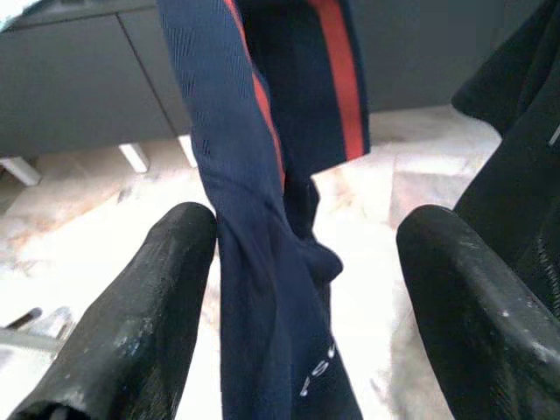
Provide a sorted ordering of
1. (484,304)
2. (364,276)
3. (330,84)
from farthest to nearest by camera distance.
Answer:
(364,276)
(330,84)
(484,304)

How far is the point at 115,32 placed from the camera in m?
0.661

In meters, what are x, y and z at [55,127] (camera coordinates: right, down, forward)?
(-0.552, -0.209, 0.854)

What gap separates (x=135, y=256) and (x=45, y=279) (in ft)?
3.566

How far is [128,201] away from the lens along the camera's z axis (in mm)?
1066

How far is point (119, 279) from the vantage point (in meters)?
0.066

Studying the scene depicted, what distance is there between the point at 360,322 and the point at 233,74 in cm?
74.9

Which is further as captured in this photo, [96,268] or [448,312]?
[96,268]

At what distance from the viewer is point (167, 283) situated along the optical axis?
6.5cm

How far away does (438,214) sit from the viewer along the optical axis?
0.298 ft

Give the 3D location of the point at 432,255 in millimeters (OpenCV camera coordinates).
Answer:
(36, 10, 82)

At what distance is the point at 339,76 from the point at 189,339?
151 millimetres

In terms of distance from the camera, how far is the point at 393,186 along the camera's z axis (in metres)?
0.950

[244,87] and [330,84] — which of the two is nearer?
[244,87]

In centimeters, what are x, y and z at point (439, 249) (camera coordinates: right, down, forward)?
(3.6, 0.9, 7.9)

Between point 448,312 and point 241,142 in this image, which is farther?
point 241,142

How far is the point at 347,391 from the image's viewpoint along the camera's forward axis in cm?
15.4

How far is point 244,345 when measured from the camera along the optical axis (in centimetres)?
9.0

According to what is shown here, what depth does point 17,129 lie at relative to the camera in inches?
33.66

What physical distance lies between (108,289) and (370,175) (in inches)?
38.33

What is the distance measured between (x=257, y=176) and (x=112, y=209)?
1.079 m

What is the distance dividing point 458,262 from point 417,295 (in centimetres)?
2.2

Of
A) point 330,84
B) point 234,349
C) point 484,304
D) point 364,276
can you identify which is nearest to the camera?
point 484,304
